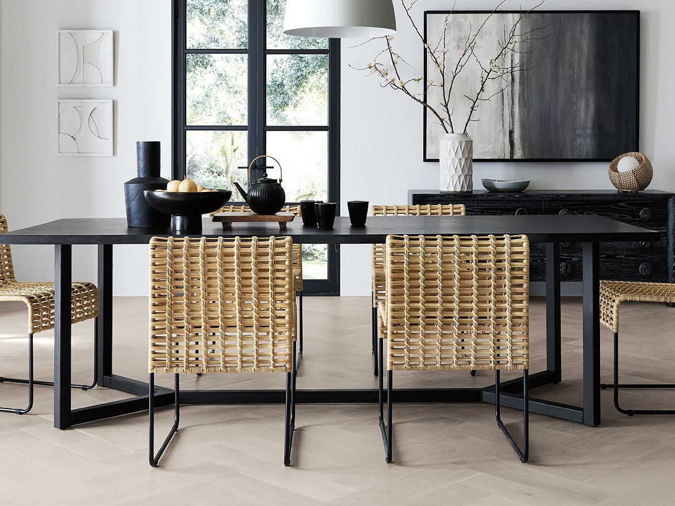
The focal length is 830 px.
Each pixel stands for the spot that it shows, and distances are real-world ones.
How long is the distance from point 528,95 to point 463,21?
732 mm

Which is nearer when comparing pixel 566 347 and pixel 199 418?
pixel 199 418

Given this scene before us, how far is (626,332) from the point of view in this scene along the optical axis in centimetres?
481

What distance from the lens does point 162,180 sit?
3.47 meters

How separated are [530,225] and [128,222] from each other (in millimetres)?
1629

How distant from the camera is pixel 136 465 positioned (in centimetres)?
278

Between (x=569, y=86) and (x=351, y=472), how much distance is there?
4.19 metres

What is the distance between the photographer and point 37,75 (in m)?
6.35

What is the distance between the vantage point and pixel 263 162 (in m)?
6.25

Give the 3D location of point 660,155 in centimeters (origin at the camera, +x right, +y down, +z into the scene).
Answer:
(240, -72, 598)

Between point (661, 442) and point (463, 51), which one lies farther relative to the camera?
point (463, 51)

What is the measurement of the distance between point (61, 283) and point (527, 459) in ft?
5.89

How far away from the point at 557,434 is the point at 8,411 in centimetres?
212

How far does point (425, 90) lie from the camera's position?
6143 millimetres

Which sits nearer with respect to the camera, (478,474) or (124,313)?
(478,474)

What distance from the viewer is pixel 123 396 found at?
3.66 metres

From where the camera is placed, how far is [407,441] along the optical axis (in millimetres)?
2928

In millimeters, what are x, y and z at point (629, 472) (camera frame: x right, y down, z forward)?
(912, 687, 2548)

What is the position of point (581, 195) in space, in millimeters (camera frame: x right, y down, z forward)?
(1664, -395, 5555)

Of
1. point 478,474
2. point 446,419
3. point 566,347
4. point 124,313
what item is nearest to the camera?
point 478,474

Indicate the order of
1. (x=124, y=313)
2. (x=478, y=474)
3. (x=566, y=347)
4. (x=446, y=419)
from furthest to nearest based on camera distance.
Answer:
1. (x=124, y=313)
2. (x=566, y=347)
3. (x=446, y=419)
4. (x=478, y=474)

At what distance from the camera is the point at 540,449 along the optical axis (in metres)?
2.79

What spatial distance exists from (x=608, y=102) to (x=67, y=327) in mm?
4266
